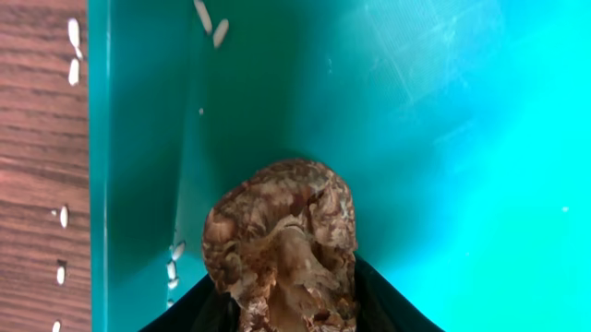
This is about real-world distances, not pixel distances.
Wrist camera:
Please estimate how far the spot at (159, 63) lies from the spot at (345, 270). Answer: Close to 7.0 centimetres.
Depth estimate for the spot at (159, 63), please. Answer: The spot at (159, 63) sits about 7.3 centimetres away.
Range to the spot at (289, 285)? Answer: 7.3 centimetres.
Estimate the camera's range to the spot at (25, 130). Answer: The camera is 8.4 centimetres from the spot at (25, 130).
